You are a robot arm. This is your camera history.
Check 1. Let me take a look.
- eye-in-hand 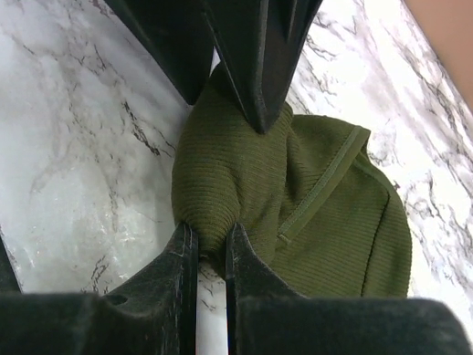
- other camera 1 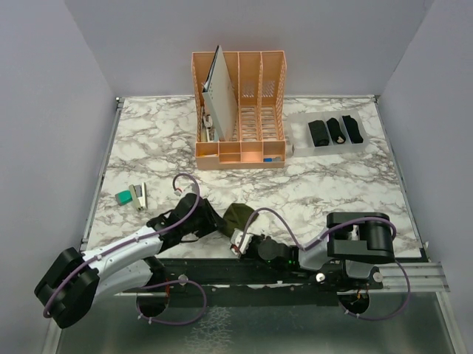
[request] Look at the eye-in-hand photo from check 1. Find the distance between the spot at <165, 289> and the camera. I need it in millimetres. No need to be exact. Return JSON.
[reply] {"answer_mm": 79}
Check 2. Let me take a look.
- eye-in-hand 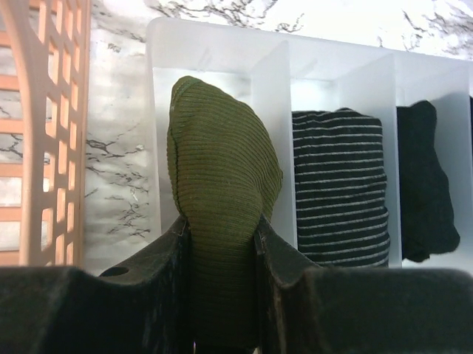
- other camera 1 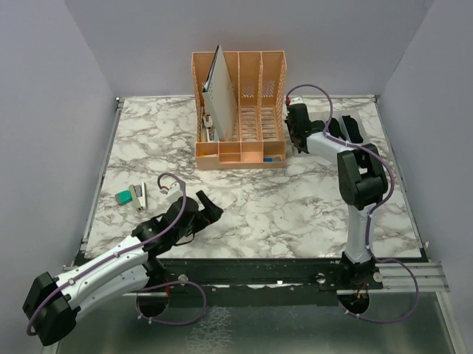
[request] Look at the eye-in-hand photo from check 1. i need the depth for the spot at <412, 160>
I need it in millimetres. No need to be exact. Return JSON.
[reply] {"answer_mm": 246}
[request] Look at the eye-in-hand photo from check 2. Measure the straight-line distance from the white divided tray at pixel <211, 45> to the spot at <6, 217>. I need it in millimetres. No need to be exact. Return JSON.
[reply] {"answer_mm": 145}
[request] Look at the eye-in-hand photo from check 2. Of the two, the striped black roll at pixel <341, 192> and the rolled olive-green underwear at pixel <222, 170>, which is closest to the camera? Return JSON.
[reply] {"answer": "rolled olive-green underwear"}
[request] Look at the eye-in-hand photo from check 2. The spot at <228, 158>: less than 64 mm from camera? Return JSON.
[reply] {"answer": false}
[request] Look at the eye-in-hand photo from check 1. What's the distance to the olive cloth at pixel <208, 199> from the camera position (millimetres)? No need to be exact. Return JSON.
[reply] {"answer_mm": 133}
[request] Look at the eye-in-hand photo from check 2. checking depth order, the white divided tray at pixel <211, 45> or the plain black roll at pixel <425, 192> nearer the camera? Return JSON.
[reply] {"answer": "white divided tray"}
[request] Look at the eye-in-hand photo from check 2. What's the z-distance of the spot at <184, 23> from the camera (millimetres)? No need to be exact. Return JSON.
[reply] {"answer_mm": 136}
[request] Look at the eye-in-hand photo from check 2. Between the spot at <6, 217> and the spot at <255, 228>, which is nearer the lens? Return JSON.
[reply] {"answer": "spot at <255, 228>"}
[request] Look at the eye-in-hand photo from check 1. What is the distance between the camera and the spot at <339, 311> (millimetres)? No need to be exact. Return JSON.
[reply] {"answer_mm": 32}
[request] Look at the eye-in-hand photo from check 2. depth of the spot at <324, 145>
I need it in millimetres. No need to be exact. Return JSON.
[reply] {"answer_mm": 162}
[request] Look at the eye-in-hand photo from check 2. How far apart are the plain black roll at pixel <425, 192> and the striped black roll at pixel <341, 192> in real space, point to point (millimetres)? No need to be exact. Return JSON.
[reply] {"answer_mm": 68}
